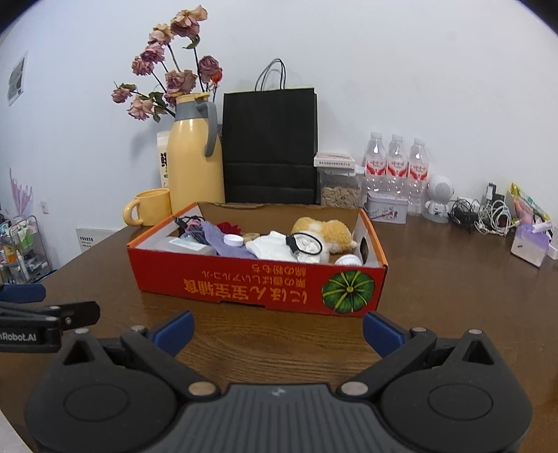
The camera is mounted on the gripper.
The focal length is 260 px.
How far off is the black paper bag @ (270,146) from whoever took this picture?
(a) 1185 mm (b) 628 mm (c) 4221 mm (d) 2236 mm
b
What depth does the camera see the brown wooden table @ (453,296) at?
(a) 318 mm (b) 173 mm (c) 587 mm
a
What's the distance to the red cardboard box @ (244,282) from the camera position?
(a) 426 mm (b) 293 mm (c) 901 mm (d) 619 mm
b
I need to know: is the seed jar @ (339,185) nearer the camera than the plush toy @ (324,232) is?
(a) No (b) Yes
a
Which one is less deep in the scene, the yellow thermos jug @ (195,164) or the point at (413,365)?
(a) the point at (413,365) (b) the yellow thermos jug @ (195,164)
a
Between the brown wooden table @ (453,296) and the seed jar @ (339,185), how far is it?
(a) 393 mm (b) 802 mm (c) 3345 mm (d) 1638 mm
a
Of the two, the yellow mug @ (148,207) and the point at (405,348), which one is farther back?
(a) the point at (405,348) (b) the yellow mug @ (148,207)
b
